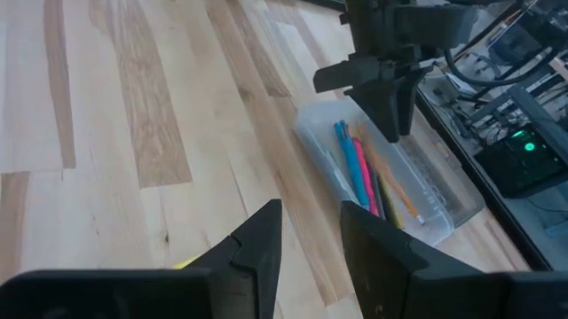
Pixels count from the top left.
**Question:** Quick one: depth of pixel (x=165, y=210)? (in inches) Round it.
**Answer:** Approximately 10 in.

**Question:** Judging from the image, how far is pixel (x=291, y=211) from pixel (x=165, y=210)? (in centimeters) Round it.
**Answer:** Approximately 13 cm.

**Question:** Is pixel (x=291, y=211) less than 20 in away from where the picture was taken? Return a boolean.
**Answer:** True

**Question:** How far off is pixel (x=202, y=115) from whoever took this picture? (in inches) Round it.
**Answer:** Approximately 13 in.

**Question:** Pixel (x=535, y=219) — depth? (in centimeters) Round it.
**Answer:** Approximately 253 cm.

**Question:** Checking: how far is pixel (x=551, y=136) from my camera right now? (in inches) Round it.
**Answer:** Approximately 89 in.

